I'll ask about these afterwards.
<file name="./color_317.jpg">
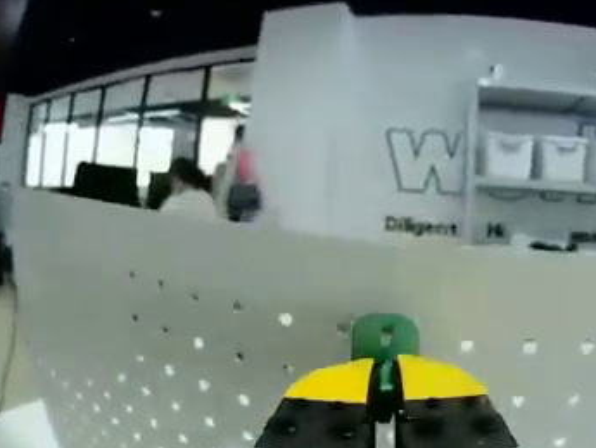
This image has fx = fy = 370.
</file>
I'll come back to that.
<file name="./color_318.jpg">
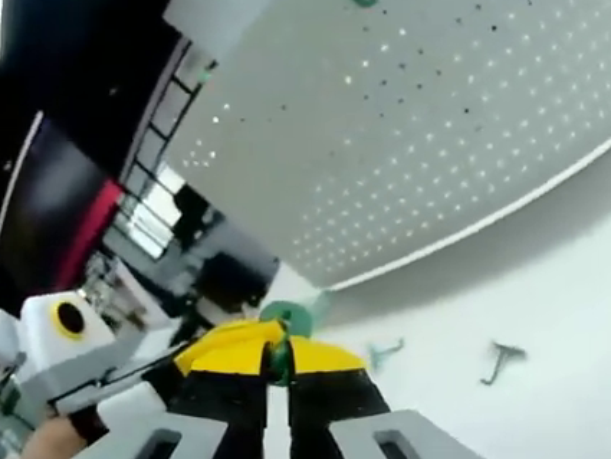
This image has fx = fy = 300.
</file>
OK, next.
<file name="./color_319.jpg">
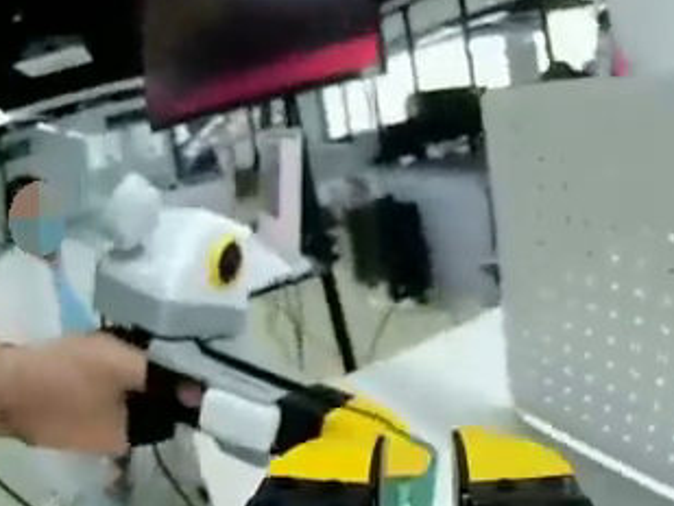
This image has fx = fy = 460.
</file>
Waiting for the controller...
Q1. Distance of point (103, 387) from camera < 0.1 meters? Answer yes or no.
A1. no

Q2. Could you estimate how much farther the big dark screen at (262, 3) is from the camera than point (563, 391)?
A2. 0.283 meters

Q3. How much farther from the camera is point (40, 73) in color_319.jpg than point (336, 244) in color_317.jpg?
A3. 3.798 meters

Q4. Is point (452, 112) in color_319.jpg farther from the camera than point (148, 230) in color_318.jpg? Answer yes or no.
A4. no

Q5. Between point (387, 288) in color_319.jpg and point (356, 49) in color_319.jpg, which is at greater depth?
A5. point (387, 288) in color_319.jpg

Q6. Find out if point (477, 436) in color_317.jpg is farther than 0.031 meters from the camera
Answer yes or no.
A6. yes

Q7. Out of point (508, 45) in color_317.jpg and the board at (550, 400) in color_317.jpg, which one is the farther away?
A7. point (508, 45) in color_317.jpg

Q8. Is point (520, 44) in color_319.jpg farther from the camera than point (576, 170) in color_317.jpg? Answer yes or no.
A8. yes

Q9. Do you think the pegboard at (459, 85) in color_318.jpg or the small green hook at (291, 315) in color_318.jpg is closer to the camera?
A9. the small green hook

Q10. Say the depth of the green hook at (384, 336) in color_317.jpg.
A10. 0.124 meters

